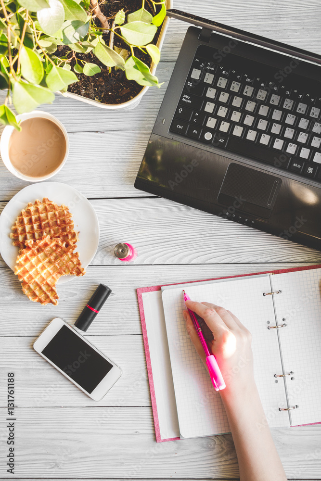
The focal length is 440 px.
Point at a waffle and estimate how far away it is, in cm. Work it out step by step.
Pixel: (45, 268)
Endpoints: (26, 295), (65, 242)
Size in pixels = √((65 − 26)² + (295 − 242)²) = 66 px
Actual size ≈ 9.2 cm
Depth = focal length × actual size ÷ size in pixels = 440 × 9.2 ÷ 66 = 61.3 cm
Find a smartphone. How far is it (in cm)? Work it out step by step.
Pixel: (77, 359)
Endpoints: (44, 331), (110, 387)
Size in pixels = √((110 − 44)² + (387 − 331)²) = 87 px
Actual size ≈ 12.6 cm
Depth = focal length × actual size ÷ size in pixels = 440 × 12.6 ÷ 87 = 63.7 cm
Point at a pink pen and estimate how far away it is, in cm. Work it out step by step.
Pixel: (209, 356)
Endpoints: (184, 291), (221, 389)
Size in pixels = √((221 − 184)² + (389 − 291)²) = 105 px
Actual size ≈ 13.9 cm
Depth = focal length × actual size ÷ size in pixels = 440 × 13.9 ÷ 105 = 58.2 cm
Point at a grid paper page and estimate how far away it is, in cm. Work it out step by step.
Pixel: (192, 369)
Endpoints: (210, 435), (233, 279)
Size in pixels = √((233 − 210)² + (435 − 279)²) = 158 px
Actual size ≈ 22.4 cm
Depth = focal length × actual size ÷ size in pixels = 440 × 22.4 ÷ 158 = 62.4 cm
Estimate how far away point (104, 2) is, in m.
0.519
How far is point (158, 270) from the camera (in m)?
0.637
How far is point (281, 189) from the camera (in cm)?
57.7
